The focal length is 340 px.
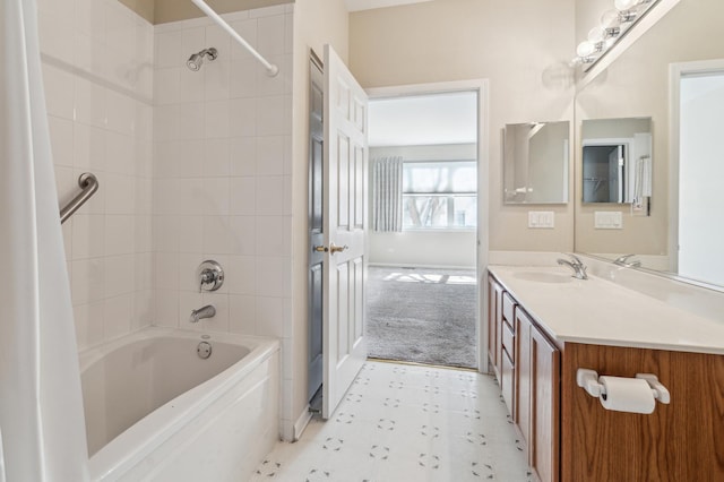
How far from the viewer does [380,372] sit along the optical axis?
240cm

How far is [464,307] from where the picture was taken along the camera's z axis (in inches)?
164

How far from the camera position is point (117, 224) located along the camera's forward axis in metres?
1.65

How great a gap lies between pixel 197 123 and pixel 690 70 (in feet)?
6.96

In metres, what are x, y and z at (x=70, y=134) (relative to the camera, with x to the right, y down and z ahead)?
(-1.24, -0.46, 1.43)

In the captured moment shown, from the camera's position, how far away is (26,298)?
586mm

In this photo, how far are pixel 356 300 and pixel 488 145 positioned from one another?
1.42m

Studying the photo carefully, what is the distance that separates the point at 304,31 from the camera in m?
1.74

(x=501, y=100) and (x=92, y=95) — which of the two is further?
(x=501, y=100)

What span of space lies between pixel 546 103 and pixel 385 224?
5032 mm

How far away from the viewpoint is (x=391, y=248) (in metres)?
7.30

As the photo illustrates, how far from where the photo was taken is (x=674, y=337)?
3.09 ft

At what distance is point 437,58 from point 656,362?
88.7 inches

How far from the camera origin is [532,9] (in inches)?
90.1

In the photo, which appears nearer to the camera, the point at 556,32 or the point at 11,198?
the point at 11,198

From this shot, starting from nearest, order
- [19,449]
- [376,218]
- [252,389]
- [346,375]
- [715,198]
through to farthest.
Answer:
[19,449], [715,198], [252,389], [346,375], [376,218]

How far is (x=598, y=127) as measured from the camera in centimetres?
201

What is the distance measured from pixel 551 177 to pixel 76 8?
107 inches

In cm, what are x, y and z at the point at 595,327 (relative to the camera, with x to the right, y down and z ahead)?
(72, 27, 104)

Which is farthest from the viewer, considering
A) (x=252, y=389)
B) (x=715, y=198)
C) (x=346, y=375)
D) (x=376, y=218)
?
(x=376, y=218)

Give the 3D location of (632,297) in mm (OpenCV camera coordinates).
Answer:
(1163, 240, 1440)

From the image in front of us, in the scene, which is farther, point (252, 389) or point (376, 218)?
point (376, 218)

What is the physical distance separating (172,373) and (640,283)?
7.45 feet
